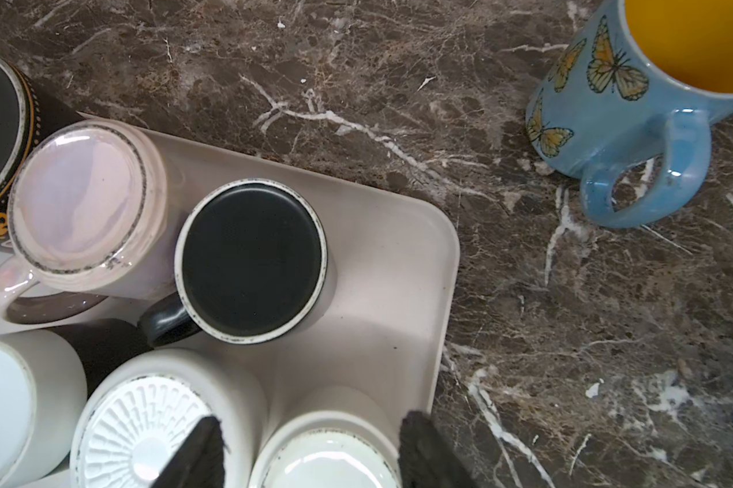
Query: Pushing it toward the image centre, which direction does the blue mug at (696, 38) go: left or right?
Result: left
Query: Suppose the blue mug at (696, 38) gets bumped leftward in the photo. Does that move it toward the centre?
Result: yes
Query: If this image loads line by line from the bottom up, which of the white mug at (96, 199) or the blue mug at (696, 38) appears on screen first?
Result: the white mug
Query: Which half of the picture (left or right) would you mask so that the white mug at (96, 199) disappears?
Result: left
